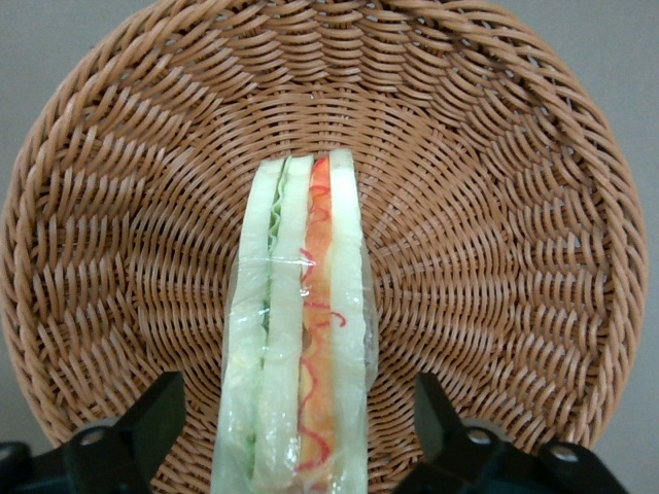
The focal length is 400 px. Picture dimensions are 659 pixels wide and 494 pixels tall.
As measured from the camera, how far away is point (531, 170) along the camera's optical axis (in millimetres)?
192

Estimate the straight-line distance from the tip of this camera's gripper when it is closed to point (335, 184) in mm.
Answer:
84

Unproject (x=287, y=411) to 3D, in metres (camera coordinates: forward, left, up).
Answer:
(0.123, 0.014, -0.049)

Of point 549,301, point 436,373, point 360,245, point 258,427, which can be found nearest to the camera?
point 258,427

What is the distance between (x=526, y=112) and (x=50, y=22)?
246mm

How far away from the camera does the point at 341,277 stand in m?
0.150

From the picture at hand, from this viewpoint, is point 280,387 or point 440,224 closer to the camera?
point 280,387

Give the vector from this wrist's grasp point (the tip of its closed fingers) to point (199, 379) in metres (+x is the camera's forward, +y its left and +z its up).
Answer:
(0.069, 0.066, -0.022)

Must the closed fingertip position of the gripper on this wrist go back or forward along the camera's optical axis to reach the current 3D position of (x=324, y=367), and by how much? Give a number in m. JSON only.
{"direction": "back", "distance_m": 0.032}

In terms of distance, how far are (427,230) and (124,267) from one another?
16.9cm

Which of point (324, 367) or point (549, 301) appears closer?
point (324, 367)

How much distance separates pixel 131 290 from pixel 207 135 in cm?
9.7

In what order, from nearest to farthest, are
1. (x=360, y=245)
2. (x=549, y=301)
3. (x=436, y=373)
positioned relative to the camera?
1. (x=360, y=245)
2. (x=549, y=301)
3. (x=436, y=373)

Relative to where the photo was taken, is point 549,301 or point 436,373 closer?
point 549,301

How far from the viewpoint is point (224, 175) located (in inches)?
8.40

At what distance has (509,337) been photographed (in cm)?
22.8

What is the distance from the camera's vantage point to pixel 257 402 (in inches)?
4.92

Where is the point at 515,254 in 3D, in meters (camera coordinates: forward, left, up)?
(0.220, -0.101, -0.001)

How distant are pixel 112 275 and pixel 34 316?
4.0 cm

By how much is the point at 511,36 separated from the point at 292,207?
4.43 inches

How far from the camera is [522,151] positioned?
191mm

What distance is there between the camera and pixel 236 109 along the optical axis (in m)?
0.207

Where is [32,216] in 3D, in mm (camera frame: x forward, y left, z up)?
(175, 132, 16)

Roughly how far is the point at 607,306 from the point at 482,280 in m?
0.058

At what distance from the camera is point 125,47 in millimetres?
163

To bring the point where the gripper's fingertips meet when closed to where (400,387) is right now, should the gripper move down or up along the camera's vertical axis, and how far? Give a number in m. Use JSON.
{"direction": "down", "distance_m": 0.027}

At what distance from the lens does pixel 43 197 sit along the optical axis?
178 mm
